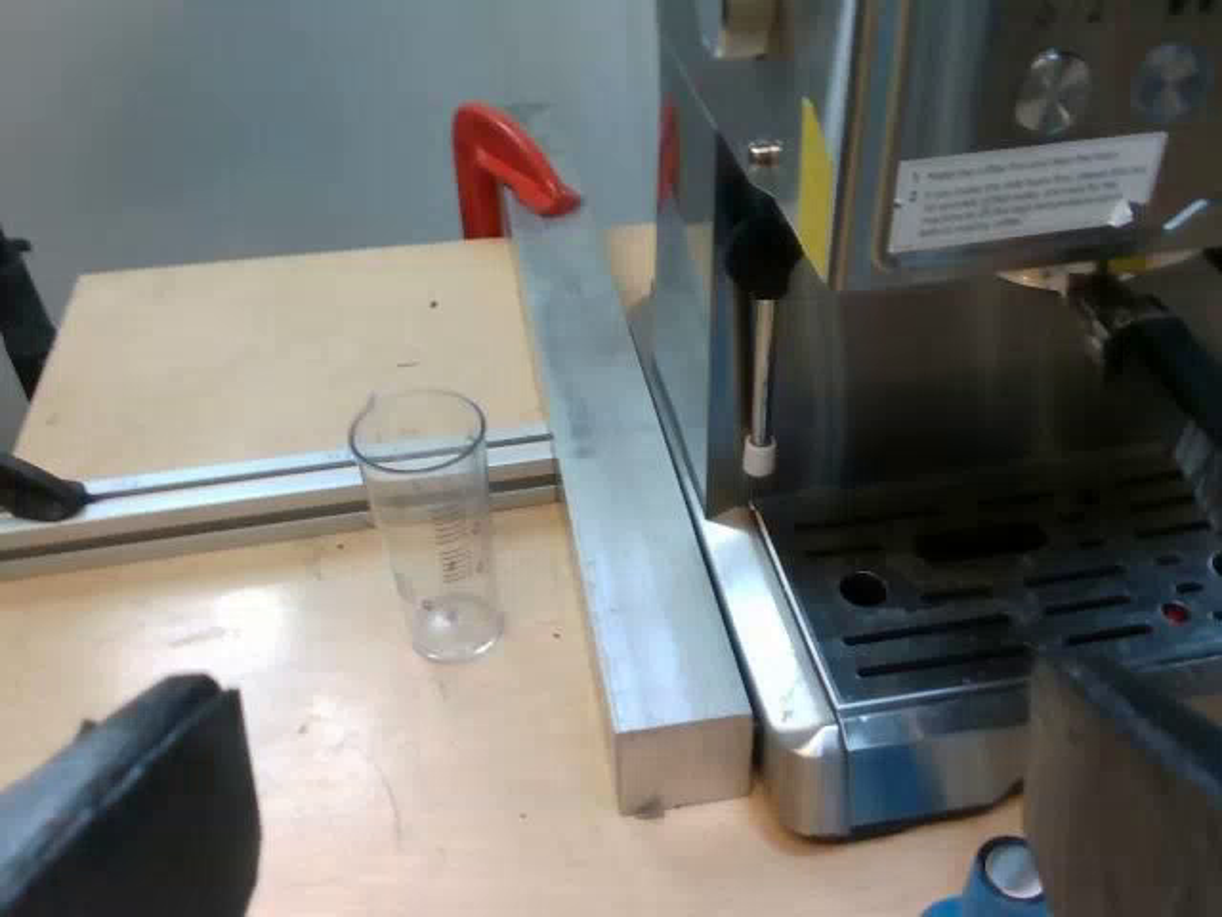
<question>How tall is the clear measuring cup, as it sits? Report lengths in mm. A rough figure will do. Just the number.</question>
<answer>111</answer>
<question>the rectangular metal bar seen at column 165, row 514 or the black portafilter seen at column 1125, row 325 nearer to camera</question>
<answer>black portafilter</answer>
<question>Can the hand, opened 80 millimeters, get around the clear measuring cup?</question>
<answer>yes</answer>
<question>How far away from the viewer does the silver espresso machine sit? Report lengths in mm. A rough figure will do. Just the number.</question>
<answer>439</answer>
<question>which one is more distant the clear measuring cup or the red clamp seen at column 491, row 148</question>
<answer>red clamp</answer>
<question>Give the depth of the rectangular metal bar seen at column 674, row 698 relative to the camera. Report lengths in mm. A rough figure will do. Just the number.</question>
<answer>415</answer>
